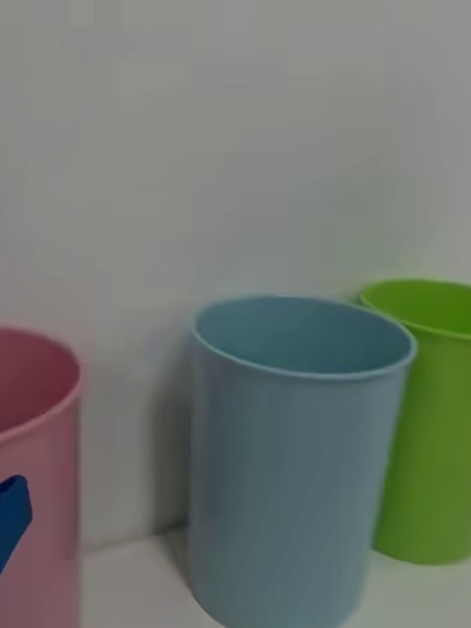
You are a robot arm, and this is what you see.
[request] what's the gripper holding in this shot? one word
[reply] Nothing
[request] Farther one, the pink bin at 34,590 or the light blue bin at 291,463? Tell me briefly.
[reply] The light blue bin.
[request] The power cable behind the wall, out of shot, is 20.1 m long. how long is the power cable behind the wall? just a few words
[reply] 20.1 m long
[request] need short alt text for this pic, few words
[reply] Three colorful bins by a wall
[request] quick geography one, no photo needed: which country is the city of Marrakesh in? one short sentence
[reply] Marrakesh is in Morocco.
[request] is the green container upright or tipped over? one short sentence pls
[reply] The green container is upright.
